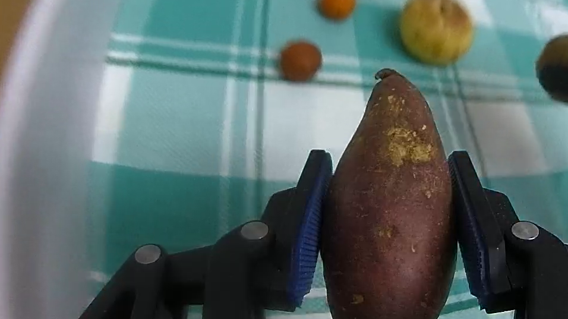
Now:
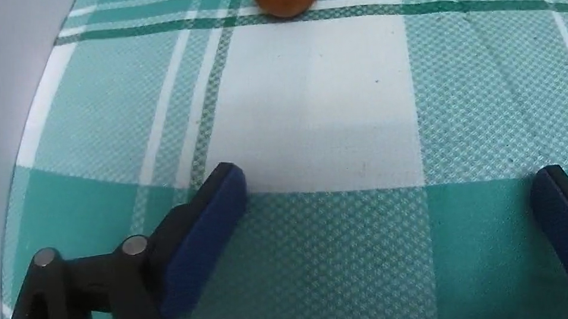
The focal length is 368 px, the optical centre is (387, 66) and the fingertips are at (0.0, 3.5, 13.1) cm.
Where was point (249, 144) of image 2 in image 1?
[290, 162]
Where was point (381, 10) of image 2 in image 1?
[351, 85]
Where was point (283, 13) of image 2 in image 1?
[299, 80]
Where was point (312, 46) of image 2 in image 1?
[315, 102]
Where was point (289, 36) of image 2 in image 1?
[301, 94]
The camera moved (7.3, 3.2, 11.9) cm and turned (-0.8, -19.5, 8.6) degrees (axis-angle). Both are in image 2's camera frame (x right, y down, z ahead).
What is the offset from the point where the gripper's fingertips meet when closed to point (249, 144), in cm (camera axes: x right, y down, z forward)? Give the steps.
Match in image 1: (290, 162)
Lens distortion: small
Without the rotation = (290, 162) rotated by (0.8, 19.5, -8.6) degrees = (432, 158)
Parallax in x = 432 - 249 = 183 px
Pixels from centre = 432 - 387 = 45 px
Depth = (focal length × move right - pixels from centre × move ahead) / parallax = (368 × 7.3 - 45 × 11.9) / 183 = (2686.4 - 535.5) / 183 = 2150.9 / 183 = 11.8 cm
Right of the camera ≈ -4.7 cm
Down from the camera ≈ 2.7 cm
Offset = (right, down, depth) - fingertips = (-4.7, 2.7, 11.8) - (0.0, 3.5, 13.1) = (-4.7, -0.8, -1.3) cm
Would the fingertips close on that exact spot? maybe
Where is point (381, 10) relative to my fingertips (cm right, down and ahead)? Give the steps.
Match in image 1: (351, 85)
Lens distortion: small
Without the rotation = (351, 85) rotated by (0.8, 19.5, -8.6) degrees = (481, 76)
Parallax in x = 481 - 381 = 100 px
Pixels from centre = 481 - 387 = 94 px
Depth = (focal length × move right - pixels from centre × move ahead) / parallax = (368 × 7.3 - 94 × 11.9) / 100 = (2686.4 - 1118.6) / 100 = 1567.8 / 100 = 15.7 cm
Right of the camera = (x - centre x) × depth / focal length = (381 - 387) × 15.7 / 368 = -0.3 cm
Down from the camera = (y - centre y) × depth / focal length = (10 - 66) × 15.7 / 368 = -2.4 cm
Offset = (right, down, depth) - fingertips = (-0.3, -2.4, 15.7) - (0.0, 3.5, 13.1) = (-0.3, -5.9, 2.6) cm
Would the fingertips close on that exact spot? no
